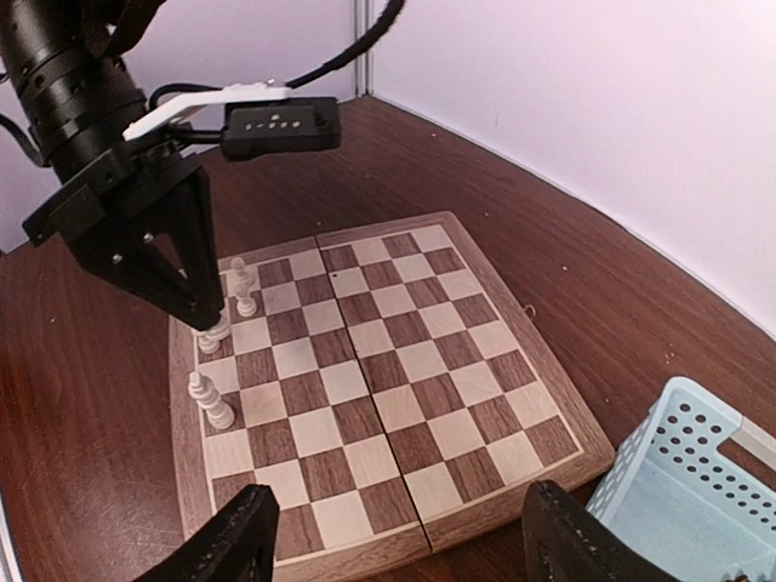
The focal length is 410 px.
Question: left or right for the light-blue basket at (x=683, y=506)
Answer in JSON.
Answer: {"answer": "right"}

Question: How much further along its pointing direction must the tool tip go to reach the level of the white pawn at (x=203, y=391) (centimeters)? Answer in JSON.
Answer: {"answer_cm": 11.3}

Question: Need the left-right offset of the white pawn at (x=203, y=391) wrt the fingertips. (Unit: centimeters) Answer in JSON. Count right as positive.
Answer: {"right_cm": -11.4}

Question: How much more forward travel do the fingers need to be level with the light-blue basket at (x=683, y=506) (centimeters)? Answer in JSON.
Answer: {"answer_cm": 8.1}

